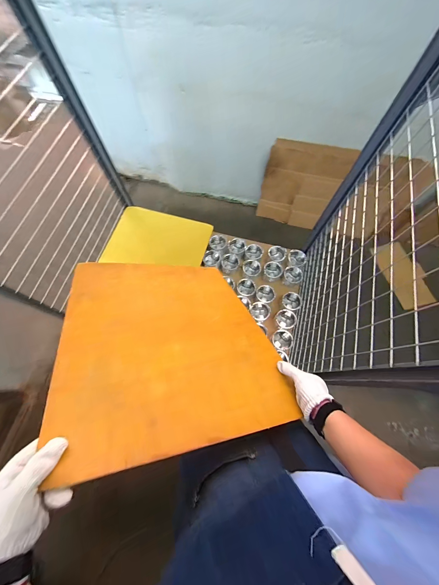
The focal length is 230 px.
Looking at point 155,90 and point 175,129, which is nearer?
point 155,90

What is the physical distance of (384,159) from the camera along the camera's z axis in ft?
2.16

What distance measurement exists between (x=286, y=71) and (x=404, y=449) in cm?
183.9

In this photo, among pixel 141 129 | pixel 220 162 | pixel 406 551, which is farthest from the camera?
pixel 220 162

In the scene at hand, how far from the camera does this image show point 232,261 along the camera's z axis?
1.20 meters

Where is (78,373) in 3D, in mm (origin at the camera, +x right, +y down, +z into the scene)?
(-272, 157, 443)

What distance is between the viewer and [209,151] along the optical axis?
1.40 m

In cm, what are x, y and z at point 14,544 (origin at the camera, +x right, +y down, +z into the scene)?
(-23.0, 28.4, 25.7)

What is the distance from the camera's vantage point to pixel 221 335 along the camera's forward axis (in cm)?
63.8

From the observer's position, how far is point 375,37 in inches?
30.37

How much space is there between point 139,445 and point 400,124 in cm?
93.7

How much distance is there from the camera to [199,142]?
136.7cm

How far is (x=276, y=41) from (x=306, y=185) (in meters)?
0.63

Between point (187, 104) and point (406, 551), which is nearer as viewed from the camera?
point (406, 551)

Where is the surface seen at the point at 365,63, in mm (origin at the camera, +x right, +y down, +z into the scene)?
(513, -810, 833)

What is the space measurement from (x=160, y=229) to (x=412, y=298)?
1.30 meters

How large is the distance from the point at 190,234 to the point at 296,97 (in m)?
0.86

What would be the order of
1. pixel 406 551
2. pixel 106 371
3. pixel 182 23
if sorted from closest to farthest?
pixel 406 551
pixel 106 371
pixel 182 23

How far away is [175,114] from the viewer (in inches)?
48.53

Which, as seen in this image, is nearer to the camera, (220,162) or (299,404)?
(299,404)

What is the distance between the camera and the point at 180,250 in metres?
1.52

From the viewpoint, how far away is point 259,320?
108.6 centimetres

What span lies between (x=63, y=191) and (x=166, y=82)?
0.74m
